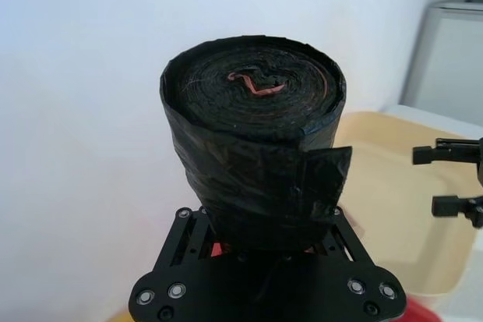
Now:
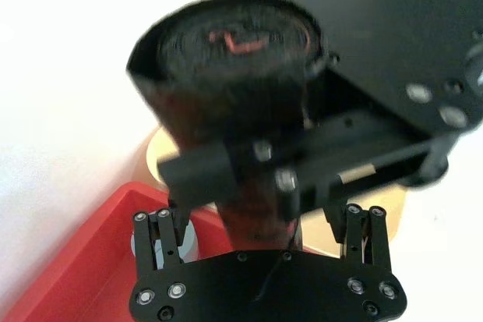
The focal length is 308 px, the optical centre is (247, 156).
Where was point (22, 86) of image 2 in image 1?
hidden
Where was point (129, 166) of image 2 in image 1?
hidden
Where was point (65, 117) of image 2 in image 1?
hidden
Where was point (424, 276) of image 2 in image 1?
out of view
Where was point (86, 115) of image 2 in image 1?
hidden
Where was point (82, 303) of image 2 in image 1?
hidden
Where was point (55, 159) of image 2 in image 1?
hidden
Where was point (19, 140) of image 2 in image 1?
hidden
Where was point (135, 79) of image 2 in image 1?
moved
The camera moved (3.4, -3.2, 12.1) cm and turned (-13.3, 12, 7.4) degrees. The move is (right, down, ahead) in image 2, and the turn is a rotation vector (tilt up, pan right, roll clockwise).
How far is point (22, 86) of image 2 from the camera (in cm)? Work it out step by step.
In image 1: hidden, so can't triangulate
Estimated depth ≈ 19.4 cm
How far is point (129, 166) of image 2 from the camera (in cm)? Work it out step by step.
In image 1: hidden, so can't triangulate
Estimated depth ≈ 31.6 cm
